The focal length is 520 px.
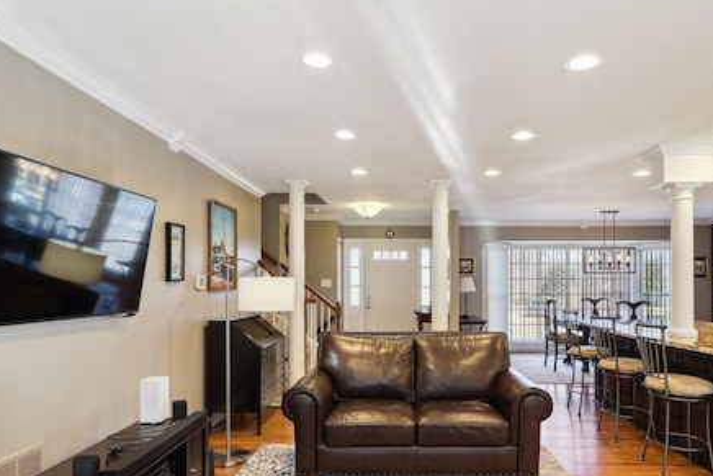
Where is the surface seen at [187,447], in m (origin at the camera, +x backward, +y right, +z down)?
(-3.00, -0.96, 1.20)

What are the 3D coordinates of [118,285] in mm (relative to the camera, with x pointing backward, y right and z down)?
(-3193, -1373, 288)

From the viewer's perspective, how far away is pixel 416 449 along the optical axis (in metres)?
3.20

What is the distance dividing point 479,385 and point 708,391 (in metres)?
1.53

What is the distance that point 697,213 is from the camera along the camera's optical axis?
26.0ft

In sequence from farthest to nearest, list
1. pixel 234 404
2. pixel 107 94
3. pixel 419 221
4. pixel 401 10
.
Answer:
pixel 419 221
pixel 234 404
pixel 107 94
pixel 401 10

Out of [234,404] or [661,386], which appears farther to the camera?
[234,404]

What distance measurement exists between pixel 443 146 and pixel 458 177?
1.24 m

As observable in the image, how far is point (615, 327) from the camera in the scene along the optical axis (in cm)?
488

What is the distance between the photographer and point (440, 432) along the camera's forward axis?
10.4 feet

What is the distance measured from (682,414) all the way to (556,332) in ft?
11.2

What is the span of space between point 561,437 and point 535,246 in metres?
5.53

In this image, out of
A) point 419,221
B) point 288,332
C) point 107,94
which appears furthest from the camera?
point 419,221

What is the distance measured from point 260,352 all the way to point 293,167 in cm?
176

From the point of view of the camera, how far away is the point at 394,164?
4.87 meters

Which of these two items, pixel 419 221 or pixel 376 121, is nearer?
pixel 376 121

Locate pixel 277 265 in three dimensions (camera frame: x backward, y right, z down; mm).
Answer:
(-6752, -982, 370)

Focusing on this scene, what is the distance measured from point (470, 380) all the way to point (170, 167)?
2771 mm

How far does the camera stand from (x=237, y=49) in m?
2.64

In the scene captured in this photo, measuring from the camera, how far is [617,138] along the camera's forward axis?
3864mm

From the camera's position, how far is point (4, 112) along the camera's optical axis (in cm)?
259

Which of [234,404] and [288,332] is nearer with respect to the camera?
[234,404]

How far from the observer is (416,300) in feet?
28.5
